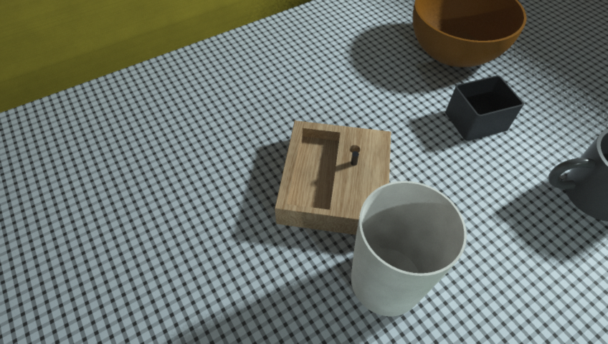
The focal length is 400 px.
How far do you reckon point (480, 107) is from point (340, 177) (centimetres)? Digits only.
24.9
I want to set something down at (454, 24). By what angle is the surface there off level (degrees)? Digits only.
43
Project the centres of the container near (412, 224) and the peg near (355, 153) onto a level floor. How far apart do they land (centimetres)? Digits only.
12.8
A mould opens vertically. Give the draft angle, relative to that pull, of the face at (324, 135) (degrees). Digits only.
1
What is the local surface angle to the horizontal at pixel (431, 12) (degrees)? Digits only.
60
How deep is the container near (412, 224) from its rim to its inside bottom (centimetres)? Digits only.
11.8
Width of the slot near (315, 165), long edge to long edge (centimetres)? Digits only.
4.6
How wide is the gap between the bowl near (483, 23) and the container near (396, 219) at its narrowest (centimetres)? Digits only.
28.3
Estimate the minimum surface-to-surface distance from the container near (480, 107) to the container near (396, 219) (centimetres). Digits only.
18.6
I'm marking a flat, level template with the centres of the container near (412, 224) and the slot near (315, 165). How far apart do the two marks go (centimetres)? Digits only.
14.1
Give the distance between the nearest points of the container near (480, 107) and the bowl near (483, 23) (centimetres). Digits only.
3.8
